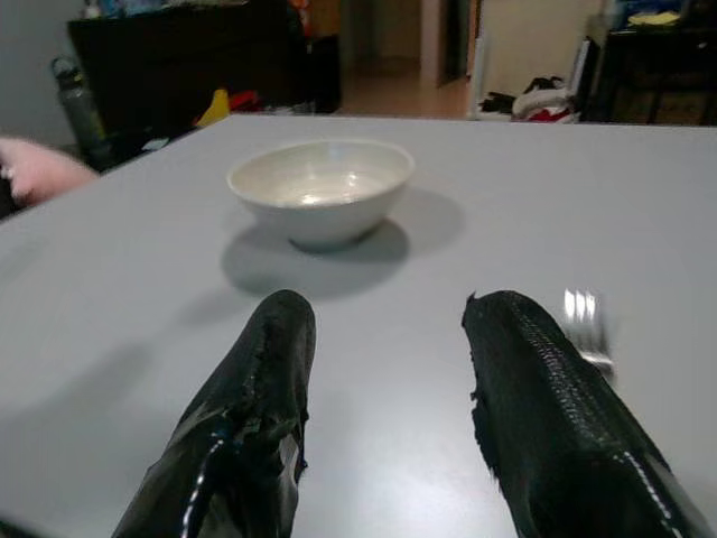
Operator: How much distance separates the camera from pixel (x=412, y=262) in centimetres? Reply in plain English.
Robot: 34.6 centimeters from the camera.
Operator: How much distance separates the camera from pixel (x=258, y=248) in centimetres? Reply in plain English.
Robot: 38.2 centimeters from the camera.
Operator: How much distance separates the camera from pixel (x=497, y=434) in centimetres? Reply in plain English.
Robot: 7.3 centimeters from the camera.
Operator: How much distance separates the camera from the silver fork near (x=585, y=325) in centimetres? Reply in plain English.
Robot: 25.0 centimeters from the camera.
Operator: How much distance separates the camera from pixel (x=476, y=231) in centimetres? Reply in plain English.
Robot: 37.8 centimeters from the camera.
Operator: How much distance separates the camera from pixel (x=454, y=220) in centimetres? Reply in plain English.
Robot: 39.7 centimeters from the camera.
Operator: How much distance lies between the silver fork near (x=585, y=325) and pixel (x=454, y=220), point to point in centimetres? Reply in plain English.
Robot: Roughly 16.9 centimeters.
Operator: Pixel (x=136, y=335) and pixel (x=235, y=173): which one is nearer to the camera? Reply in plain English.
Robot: I'd say pixel (x=136, y=335).
